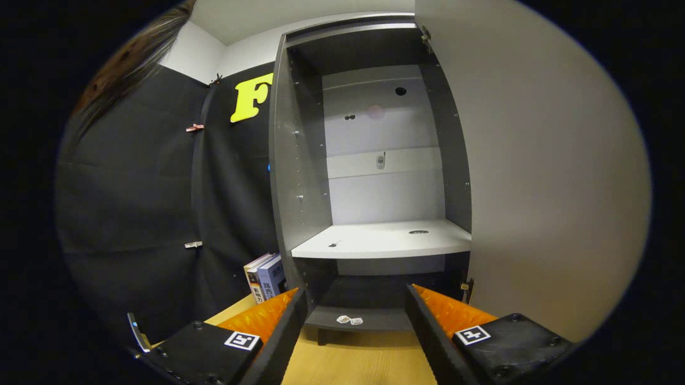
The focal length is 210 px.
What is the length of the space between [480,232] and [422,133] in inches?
15.11

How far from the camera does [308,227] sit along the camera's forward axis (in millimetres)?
464

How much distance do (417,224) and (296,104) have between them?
18.04 inches

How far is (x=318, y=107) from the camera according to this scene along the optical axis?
1.872ft

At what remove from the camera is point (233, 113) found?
2.908 ft

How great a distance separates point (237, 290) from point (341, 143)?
107.3 cm

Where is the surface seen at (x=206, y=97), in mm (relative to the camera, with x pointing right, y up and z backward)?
(-870, 695, -925)

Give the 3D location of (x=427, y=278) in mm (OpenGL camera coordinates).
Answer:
(255, -295, -521)

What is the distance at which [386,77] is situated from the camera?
55.6 centimetres

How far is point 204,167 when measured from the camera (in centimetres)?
89.8

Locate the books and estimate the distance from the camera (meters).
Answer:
(265, 276), 0.470 meters

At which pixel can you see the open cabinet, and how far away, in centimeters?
[381,245], 36.5 centimeters

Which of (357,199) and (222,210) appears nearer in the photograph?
(357,199)

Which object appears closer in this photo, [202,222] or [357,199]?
[357,199]

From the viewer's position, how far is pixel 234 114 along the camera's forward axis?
88.5 centimetres

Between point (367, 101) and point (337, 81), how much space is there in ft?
0.488

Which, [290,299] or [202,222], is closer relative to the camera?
[290,299]

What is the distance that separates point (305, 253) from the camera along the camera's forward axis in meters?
0.378

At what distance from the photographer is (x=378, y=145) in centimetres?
56.7

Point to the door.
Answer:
(545, 169)
